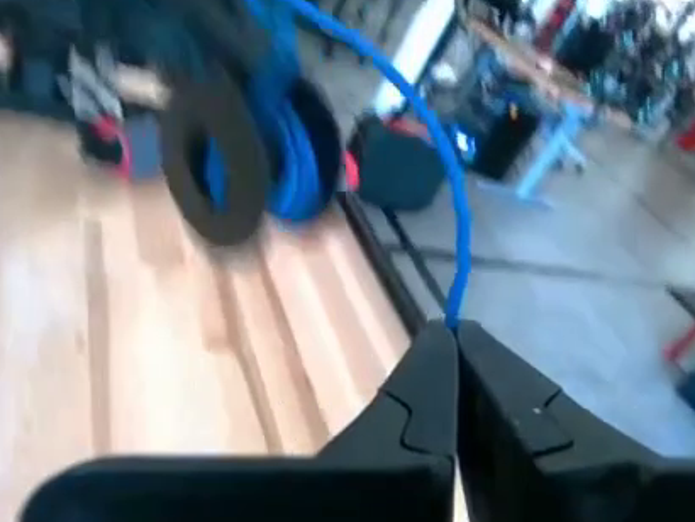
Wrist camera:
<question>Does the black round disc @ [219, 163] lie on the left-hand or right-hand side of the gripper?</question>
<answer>left</answer>
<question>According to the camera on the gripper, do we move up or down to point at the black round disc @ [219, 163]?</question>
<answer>up</answer>
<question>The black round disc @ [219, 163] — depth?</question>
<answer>20.9 cm</answer>
